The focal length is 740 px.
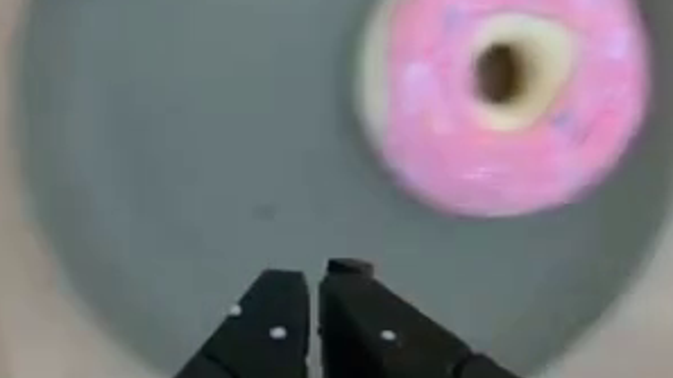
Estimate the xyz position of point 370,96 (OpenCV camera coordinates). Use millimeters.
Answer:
(9, -27, 211)

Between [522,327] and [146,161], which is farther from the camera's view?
[522,327]

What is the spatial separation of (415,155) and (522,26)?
47 millimetres

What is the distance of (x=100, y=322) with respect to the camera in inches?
9.14

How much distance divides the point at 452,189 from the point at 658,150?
0.266 ft

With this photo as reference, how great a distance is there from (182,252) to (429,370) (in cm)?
16.5

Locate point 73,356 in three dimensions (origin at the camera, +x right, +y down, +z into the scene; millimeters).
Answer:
(-86, 55, 233)

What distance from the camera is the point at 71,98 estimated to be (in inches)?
8.55

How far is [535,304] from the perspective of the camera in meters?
0.24

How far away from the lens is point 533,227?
0.24 m

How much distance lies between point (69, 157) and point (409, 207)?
10.9 cm

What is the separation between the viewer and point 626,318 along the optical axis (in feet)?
0.88

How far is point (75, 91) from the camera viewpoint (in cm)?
21.7

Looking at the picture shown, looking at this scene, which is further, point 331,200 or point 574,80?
point 331,200

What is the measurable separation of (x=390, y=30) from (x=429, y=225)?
68 mm

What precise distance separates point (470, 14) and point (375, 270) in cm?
8.5

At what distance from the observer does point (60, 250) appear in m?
0.23

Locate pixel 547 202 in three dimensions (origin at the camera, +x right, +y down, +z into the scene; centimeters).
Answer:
(6.0, 0.4, 22.2)

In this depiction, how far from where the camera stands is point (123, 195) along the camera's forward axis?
0.22m

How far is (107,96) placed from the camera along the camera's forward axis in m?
0.22
